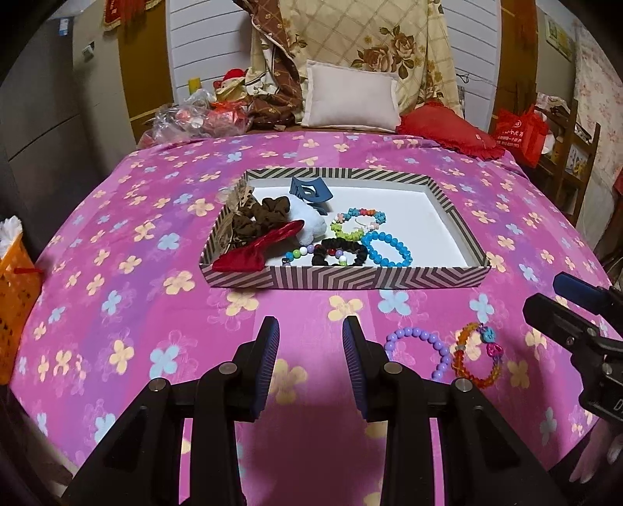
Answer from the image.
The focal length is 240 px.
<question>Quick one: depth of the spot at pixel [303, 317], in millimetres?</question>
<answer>228 mm</answer>
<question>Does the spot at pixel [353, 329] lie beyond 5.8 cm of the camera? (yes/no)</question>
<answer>yes</answer>
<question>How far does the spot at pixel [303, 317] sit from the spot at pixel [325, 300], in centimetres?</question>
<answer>2.9 cm</answer>
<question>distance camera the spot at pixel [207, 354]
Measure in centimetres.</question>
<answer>19.8 cm</answer>
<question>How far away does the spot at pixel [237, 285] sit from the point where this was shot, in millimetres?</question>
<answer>246 mm</answer>
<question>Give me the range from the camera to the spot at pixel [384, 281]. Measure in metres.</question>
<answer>0.235 m</answer>
